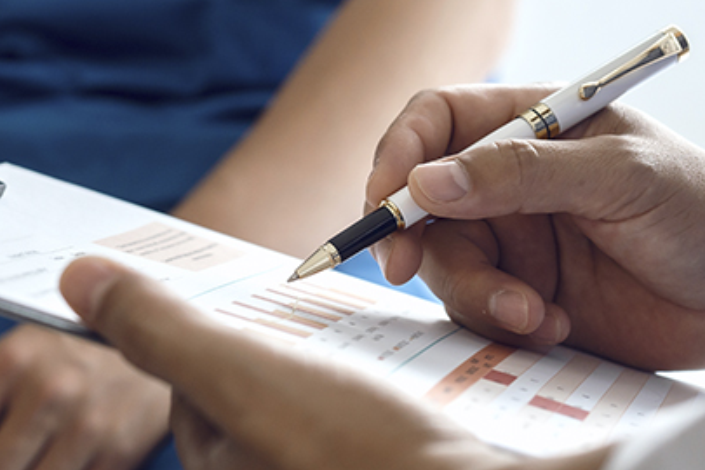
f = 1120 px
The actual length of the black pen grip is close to 2 centimetres.
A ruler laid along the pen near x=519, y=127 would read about 14 centimetres.
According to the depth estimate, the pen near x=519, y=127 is 35 centimetres from the camera.
